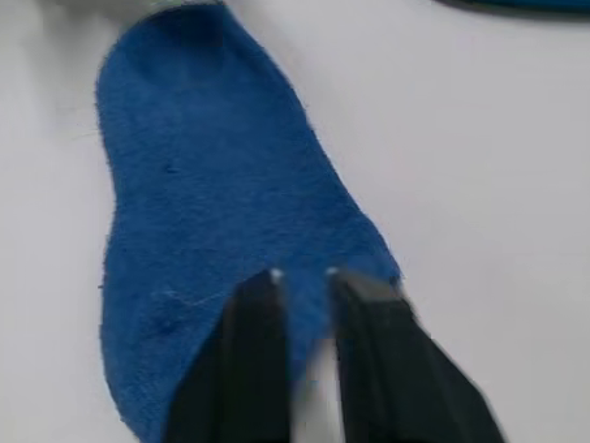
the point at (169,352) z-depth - 12.6cm
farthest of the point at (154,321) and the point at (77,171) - The point at (77,171)
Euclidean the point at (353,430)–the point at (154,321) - 7.2cm
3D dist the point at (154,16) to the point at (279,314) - 17.3cm
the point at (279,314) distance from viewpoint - 7.7cm
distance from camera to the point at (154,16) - 20.7cm
